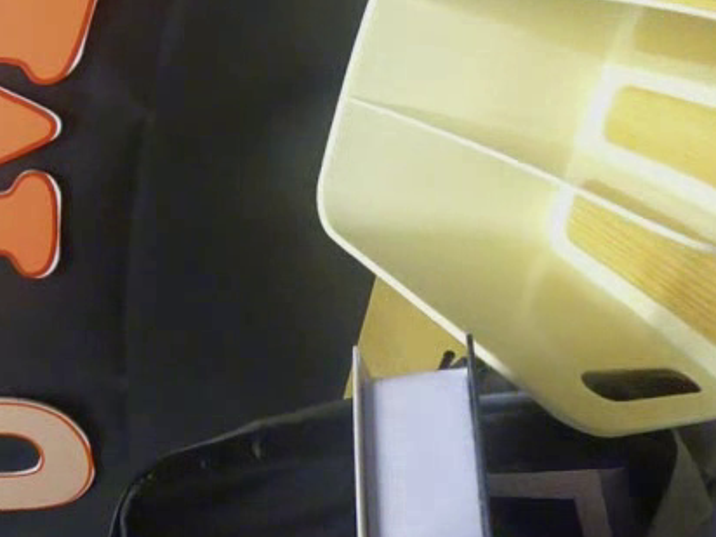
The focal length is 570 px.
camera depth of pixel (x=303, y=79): 532 mm
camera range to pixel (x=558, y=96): 338 mm
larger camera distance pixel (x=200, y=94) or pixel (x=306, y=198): Pixel (x=306, y=198)
